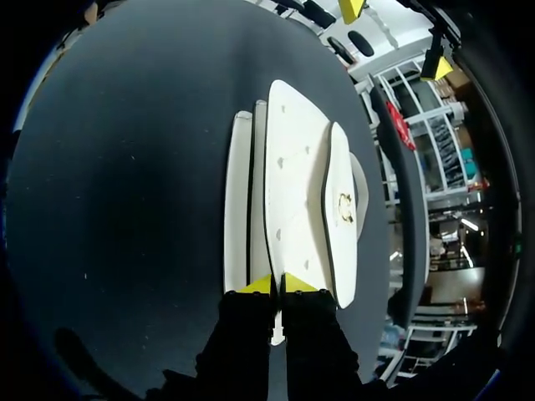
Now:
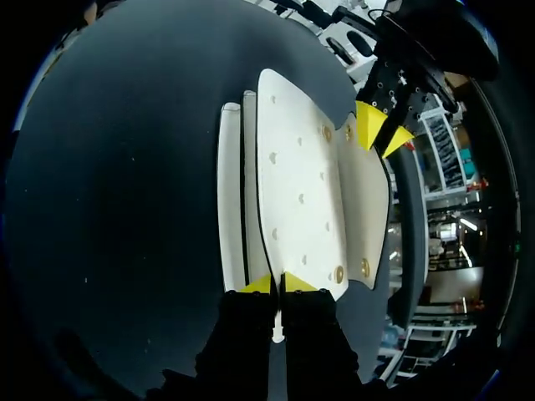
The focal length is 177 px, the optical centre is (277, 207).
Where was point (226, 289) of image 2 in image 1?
[227, 289]
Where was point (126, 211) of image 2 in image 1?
[128, 212]
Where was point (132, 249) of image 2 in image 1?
[134, 249]
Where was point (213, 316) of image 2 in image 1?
[214, 315]
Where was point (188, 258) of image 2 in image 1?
[189, 258]
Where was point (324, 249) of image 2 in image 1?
hidden
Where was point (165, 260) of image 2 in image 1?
[166, 260]
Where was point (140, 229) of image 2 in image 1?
[141, 229]
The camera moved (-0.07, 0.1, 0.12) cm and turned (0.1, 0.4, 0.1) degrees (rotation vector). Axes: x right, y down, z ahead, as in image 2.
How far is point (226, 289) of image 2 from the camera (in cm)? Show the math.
In image 1: (227, 289)
Lens distortion: too large to triangulate
Depth by eye ≈ 13.2 cm
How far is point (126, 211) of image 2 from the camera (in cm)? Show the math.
In image 1: (128, 212)
Lens distortion: too large to triangulate
Depth by eye ≈ 9.4 cm
